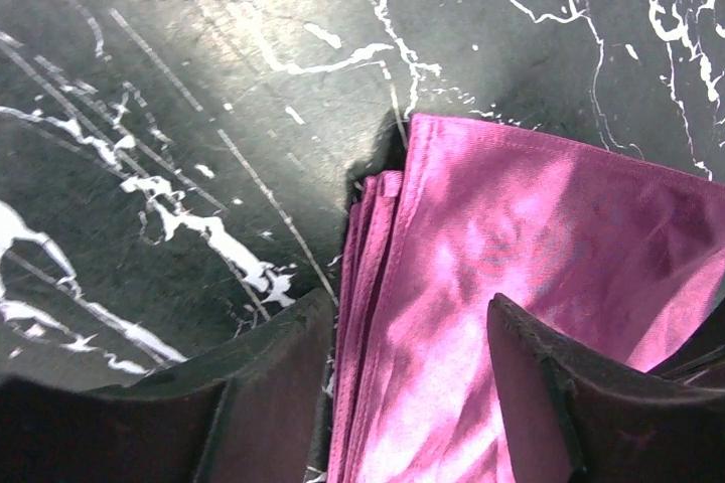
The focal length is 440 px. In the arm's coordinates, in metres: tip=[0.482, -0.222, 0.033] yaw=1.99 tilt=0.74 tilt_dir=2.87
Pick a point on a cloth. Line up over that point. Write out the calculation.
Cloth: at (518, 213)
Spot straight below the gripper: (393, 287)
Gap right in the image: about 0.058 m
Gap up in the image: about 0.019 m
Image right, in the arm's axes = (cos(yaw), sin(yaw)) = (cos(1.99), sin(1.99)) = (-0.407, 0.913)
Image up, in the arm's axes = (-sin(yaw), cos(yaw)) = (-0.913, -0.407)
Move = gap right * image right + gap up * image up = 0.058 * (-0.407, 0.913) + 0.019 * (-0.913, -0.407) = (-0.041, 0.045) m
Target = tip + move = (0.482, -0.222) + (-0.041, 0.045) = (0.441, -0.177) m
Length of the move = sqrt((-0.041)^2 + 0.045^2) = 0.061 m
Lined up before moving (within 0.02 m)? 0.061 >= 0.02, so no
